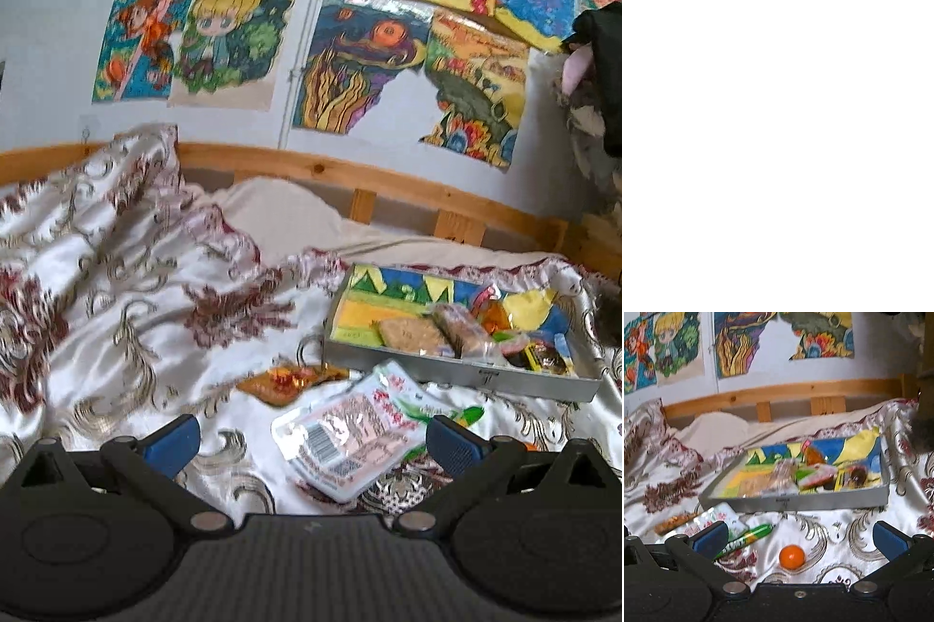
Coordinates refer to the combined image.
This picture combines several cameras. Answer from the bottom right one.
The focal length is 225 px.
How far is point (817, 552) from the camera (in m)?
0.285
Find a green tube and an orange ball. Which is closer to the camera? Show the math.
Green tube: pixel (747, 539), depth ≈ 31.1 cm
Orange ball: pixel (792, 556), depth ≈ 26.7 cm
Comparison: 26.7 < 31.1
Closer to the camera: orange ball
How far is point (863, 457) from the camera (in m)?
0.490
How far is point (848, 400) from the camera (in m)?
0.731
